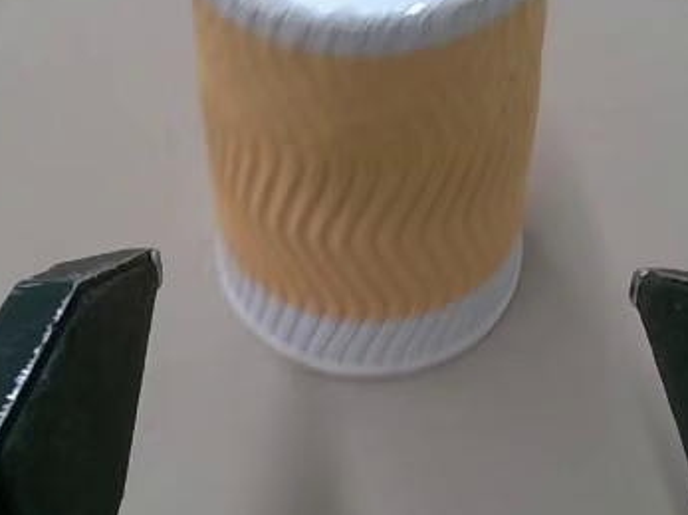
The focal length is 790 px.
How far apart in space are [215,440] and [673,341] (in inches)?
4.02

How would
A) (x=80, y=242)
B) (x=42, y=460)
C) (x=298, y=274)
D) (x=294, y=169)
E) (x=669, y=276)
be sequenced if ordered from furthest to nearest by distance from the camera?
(x=80, y=242), (x=298, y=274), (x=294, y=169), (x=669, y=276), (x=42, y=460)

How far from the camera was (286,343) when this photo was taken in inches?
6.78

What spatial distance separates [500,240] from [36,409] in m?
0.102

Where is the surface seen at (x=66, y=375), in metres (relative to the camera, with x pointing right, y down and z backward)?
(-0.025, 0.011, -0.070)

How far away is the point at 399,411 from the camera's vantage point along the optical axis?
0.170m

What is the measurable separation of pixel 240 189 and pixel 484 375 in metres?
0.070

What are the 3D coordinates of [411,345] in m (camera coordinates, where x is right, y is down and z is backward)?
(0.014, 0.018, -0.160)

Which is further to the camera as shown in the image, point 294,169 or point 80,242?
point 80,242

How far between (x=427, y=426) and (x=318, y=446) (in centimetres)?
2.4

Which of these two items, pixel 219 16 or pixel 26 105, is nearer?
pixel 219 16

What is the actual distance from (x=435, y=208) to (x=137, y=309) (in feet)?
0.181

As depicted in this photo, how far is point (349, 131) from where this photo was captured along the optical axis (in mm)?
120

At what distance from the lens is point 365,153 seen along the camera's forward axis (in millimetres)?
123

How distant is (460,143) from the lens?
123 mm

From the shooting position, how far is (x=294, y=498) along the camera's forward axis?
0.160 metres

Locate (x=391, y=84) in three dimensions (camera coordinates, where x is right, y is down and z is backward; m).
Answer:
(0.007, -0.025, -0.113)

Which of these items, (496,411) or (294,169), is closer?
(294,169)

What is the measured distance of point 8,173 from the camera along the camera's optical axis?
8.23 inches

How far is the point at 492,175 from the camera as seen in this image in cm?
13.2

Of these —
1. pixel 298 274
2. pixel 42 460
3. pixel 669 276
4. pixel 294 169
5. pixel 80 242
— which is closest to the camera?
pixel 42 460

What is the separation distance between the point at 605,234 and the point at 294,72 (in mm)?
107

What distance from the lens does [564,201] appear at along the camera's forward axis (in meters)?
0.198
